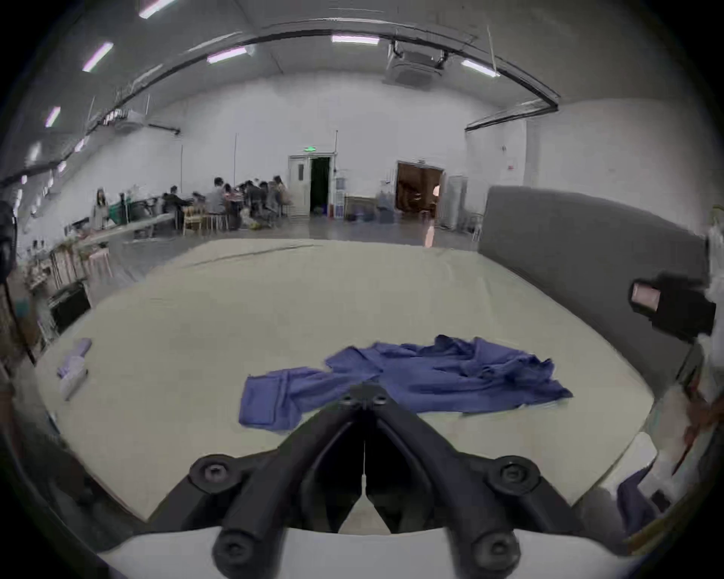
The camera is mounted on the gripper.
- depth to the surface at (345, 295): 0.66 m
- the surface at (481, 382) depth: 0.32 m
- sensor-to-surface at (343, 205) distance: 6.32 m
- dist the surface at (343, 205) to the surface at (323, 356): 6.54 m
